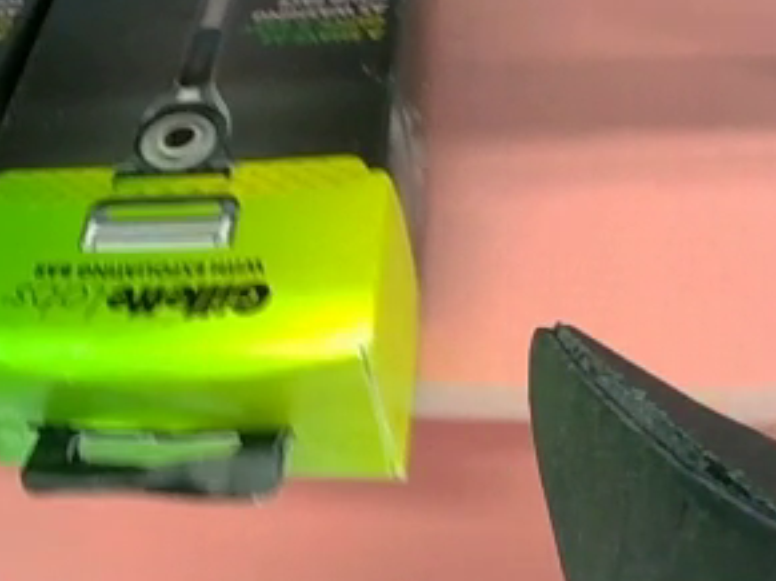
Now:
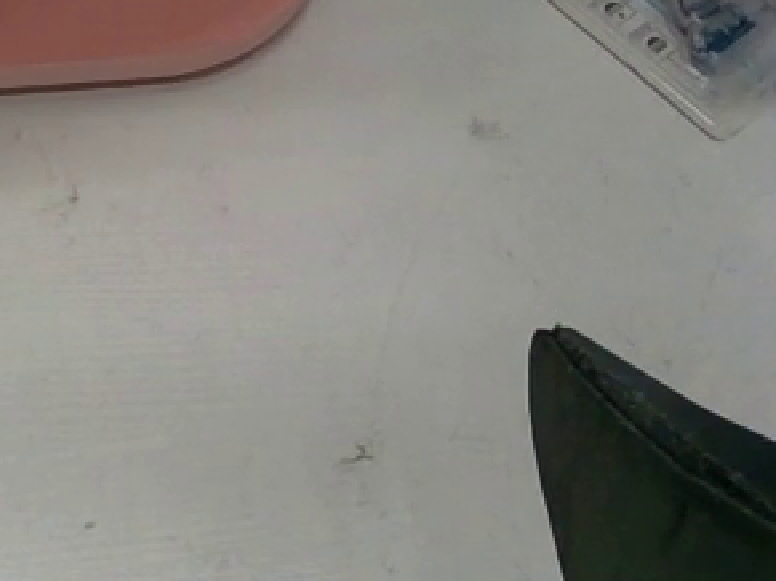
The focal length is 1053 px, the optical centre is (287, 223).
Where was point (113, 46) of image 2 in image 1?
out of view
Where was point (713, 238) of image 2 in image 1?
out of view
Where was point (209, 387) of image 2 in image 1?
out of view
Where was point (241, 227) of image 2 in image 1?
out of view
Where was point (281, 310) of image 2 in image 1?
out of view
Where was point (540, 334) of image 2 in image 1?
on the gripper
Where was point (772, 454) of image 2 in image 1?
on the gripper
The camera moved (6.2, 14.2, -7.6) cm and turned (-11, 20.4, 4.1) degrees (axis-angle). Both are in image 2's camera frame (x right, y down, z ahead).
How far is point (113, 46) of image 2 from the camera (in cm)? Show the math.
Match in image 1: out of view, so can't triangulate
Depth by eye: about 47.6 cm
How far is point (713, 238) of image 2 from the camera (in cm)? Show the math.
Match in image 1: out of view, so can't triangulate
Depth by eye: about 47.5 cm
